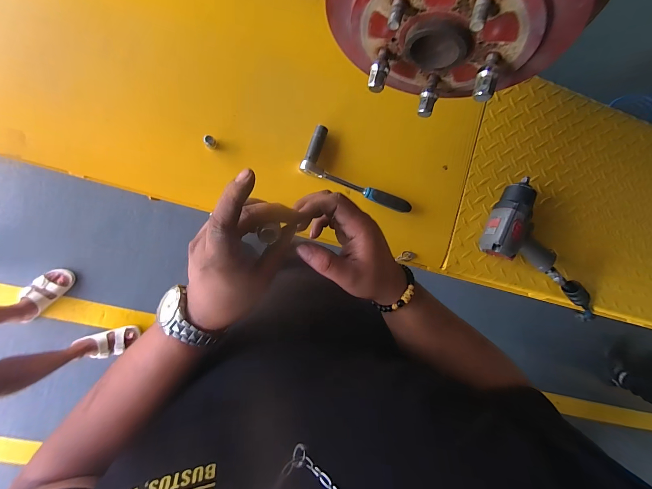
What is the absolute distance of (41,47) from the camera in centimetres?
51.4

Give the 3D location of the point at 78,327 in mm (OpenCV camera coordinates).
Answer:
(-1151, 387, 1355)

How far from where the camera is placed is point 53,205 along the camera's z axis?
4.140 ft

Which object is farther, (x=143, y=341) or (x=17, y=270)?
(x=17, y=270)

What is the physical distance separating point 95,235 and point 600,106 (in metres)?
1.810

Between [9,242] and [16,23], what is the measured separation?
1164 millimetres

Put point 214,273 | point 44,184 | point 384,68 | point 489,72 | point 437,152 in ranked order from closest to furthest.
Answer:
point 214,273
point 489,72
point 384,68
point 437,152
point 44,184

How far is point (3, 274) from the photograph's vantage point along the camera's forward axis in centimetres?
124.5

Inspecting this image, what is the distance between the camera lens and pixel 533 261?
669mm

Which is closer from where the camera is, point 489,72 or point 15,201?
point 489,72

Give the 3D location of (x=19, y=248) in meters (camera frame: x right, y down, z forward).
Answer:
(-1.316, 0.018, 1.252)

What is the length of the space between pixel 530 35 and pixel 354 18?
0.158 meters

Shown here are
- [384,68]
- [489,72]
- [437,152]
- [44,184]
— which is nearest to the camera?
[489,72]

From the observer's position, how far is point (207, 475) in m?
0.184

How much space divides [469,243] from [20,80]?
0.923 metres

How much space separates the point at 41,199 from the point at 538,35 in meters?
1.729

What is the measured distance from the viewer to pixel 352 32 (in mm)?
309

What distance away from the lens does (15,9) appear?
49.7 centimetres

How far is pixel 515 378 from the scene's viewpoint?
0.352 meters

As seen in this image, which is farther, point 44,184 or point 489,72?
point 44,184

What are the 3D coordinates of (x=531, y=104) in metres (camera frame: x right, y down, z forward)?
(0.478, -0.324, 0.677)

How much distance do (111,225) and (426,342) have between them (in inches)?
57.82

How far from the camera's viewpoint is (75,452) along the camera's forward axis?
0.272 m
